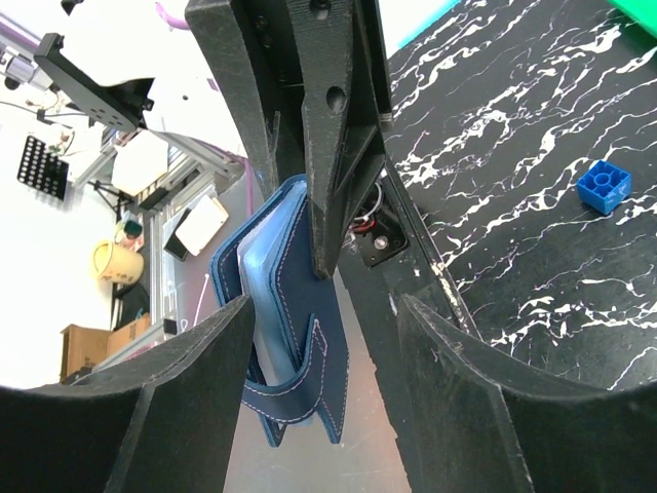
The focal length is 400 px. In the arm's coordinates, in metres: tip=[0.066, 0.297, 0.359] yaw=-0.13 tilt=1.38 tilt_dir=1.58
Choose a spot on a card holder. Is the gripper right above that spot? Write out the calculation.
Card holder: pixel (304, 320)
Going straight down, the gripper lands at: (527, 397)
Error right in the picture ≈ -0.015 m
Error up in the picture ≈ -0.002 m
Picture right, in the arm's axes = (cos(yaw), sin(yaw)) = (cos(-0.13), sin(-0.13)) = (0.992, -0.130)
Picture up, in the arm's axes = (-sin(yaw), cos(yaw)) = (0.130, 0.992)
Move = error right × picture right + error up × picture up = -0.015 × (0.992, -0.130) + (-0.002) × (0.130, 0.992) = (-0.015, 0.000) m
Target = tip + move = (0.066, 0.297) + (-0.015, 0.000) = (0.051, 0.297) m
Length of the move = √((-0.015)² + 0.000²) = 0.015 m
Lined up (within 0.02 m)? 0.015 < 0.02, so yes
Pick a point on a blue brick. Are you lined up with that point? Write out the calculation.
Blue brick: pixel (606, 185)
Going straight down, the gripper lands at: (527, 397)
Error right in the picture ≈ 0.118 m
Error up in the picture ≈ 0.182 m
Picture right, in the arm's axes = (cos(yaw), sin(yaw)) = (cos(-0.13), sin(-0.13)) = (0.992, -0.130)
Picture up, in the arm's axes = (-sin(yaw), cos(yaw)) = (0.130, 0.992)
Move = error right × picture right + error up × picture up = 0.118 × (0.992, -0.130) + 0.182 × (0.130, 0.992) = (0.141, 0.165) m
Target = tip + move = (0.066, 0.297) + (0.141, 0.165) = (0.207, 0.462) m
Length of the move = √(0.141² + 0.165²) = 0.217 m
Lined up (within 0.02 m)? 0.217 ≥ 0.02, so no
